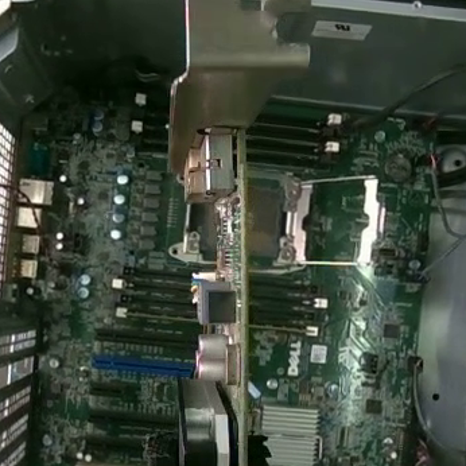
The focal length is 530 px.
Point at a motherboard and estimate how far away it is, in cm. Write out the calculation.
Location: (117, 253)
Edges: (32, 291), (419, 315)
Span in the image = √((419 − 32)² + (315 − 291)²) = 388 px
Actual span ≈ 29.3 cm
Depth = focal length × actual span ÷ span in the image = 530 × 29.3 ÷ 388 = 40.0 cm
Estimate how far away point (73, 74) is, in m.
0.385
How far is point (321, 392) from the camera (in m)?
0.401
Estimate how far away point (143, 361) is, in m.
0.398
